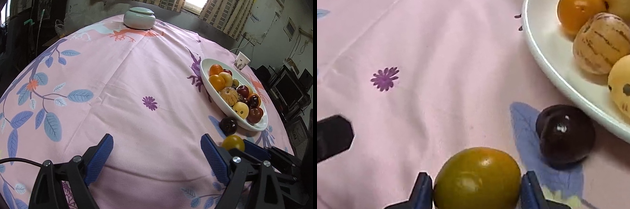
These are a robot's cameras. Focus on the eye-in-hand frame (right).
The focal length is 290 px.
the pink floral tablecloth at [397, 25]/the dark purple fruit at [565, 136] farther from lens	pink floral tablecloth
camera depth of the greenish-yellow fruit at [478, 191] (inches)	4.4
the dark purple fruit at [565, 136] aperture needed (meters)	0.031
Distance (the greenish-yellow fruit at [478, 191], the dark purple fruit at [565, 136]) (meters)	0.057
